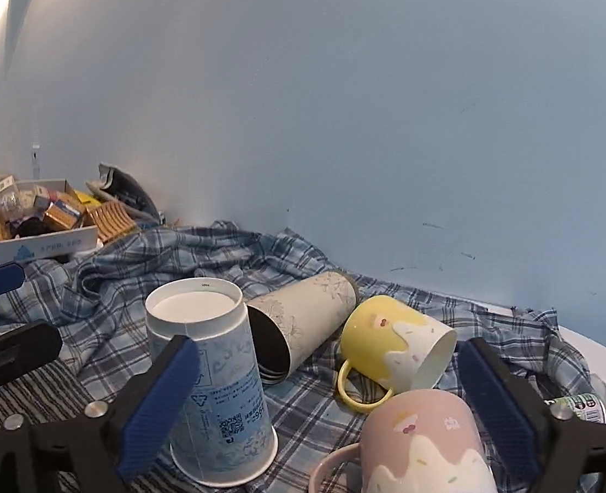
dist point (505, 130) to point (266, 80) (centimeters) = 42.0
sensor-to-point (301, 210) distance (centimeters) = 60.3
nearest to cam (point (238, 238)|point (482, 303)) = point (482, 303)
farther object (point (266, 80) | point (464, 74)) = point (266, 80)
point (517, 4) observed depth (centimeters) = 34.6
sensor-to-point (505, 130) distance (centimeters) = 42.5
distance between point (482, 303) and point (464, 74) (centimeters) = 37.7
